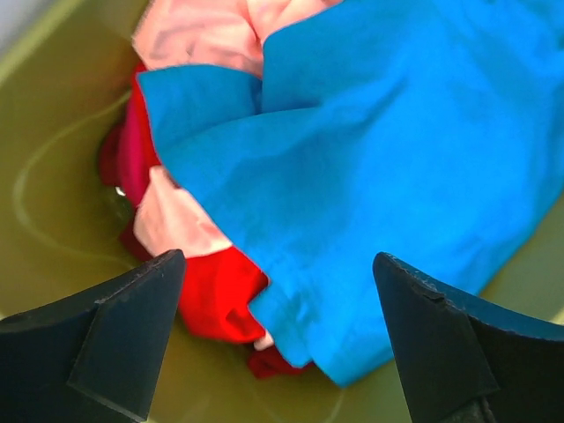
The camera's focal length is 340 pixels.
Query: Should the jaws be shifted right to match up with the blue cloth @ (398, 131)?
Result: yep
Query: How far should I advance the hand so its fingertips are level with the blue cloth @ (398, 131)? In m, please.
Result: 0.076 meters
